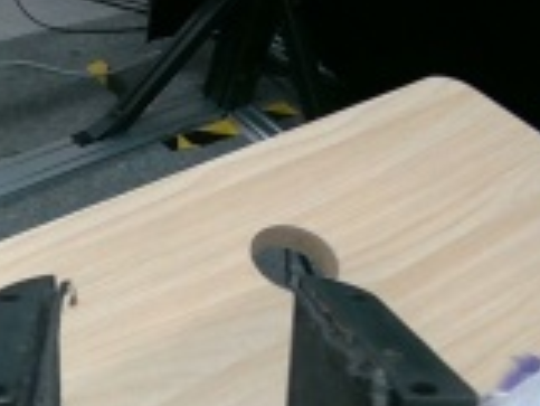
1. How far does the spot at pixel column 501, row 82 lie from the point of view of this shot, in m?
1.183 m
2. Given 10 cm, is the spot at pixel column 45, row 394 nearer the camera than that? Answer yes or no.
yes
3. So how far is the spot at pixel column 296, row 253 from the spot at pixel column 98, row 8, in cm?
149.7 cm
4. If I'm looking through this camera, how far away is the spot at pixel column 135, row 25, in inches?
69.1 in
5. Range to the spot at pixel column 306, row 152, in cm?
47.8 cm
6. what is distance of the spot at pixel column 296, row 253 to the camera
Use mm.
421 mm
